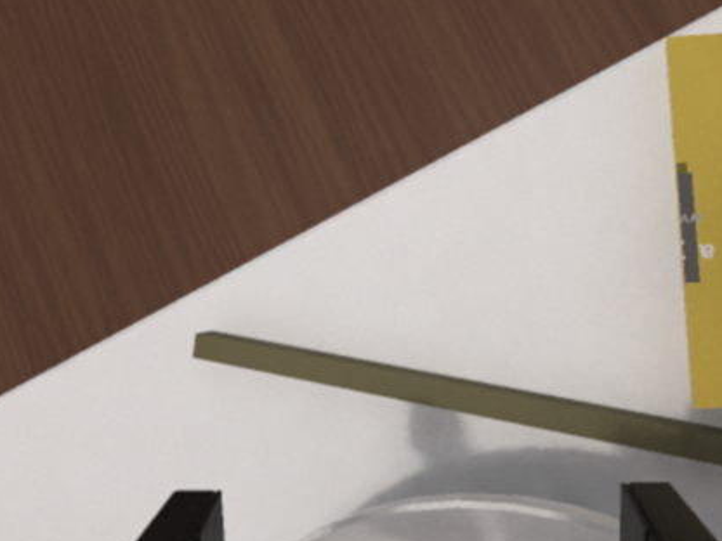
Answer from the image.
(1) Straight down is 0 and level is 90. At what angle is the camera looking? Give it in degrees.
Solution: approximately 20 degrees
